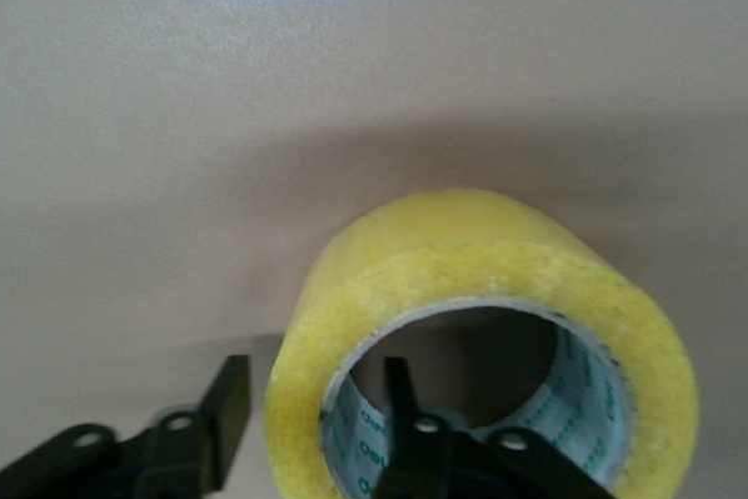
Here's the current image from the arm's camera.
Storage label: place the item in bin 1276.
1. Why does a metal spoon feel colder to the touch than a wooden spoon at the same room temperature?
Metal conducts heat away from the hand more quickly than wood does.
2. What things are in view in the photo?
A roll of yellow tape, two black gripper fingers and a plain surface
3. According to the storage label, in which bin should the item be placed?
The item should be placed in bin 1276.
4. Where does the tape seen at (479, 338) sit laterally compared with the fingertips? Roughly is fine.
right: 56 millimeters
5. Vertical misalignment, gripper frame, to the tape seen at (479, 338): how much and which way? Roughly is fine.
up: 14 millimeters
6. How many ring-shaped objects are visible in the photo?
One
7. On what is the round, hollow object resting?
On a plain greyish surface
